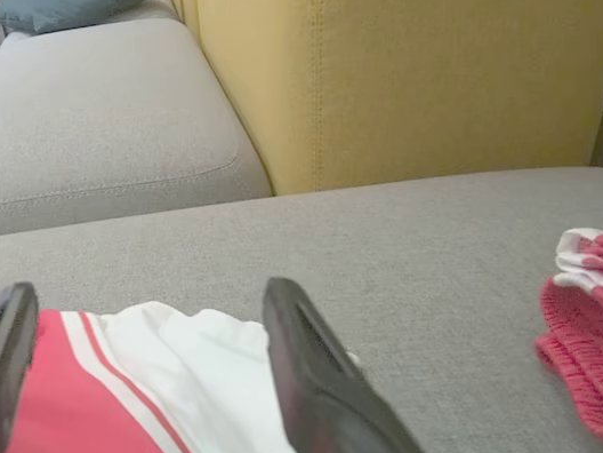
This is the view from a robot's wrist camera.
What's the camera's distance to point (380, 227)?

41.1 cm or so.

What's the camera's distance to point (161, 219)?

44.1 cm or so.

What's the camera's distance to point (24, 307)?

9.1 cm or so.

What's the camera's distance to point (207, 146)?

67.6 cm or so.

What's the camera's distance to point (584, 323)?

27.2 cm or so.

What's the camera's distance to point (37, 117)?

71.6 cm or so.

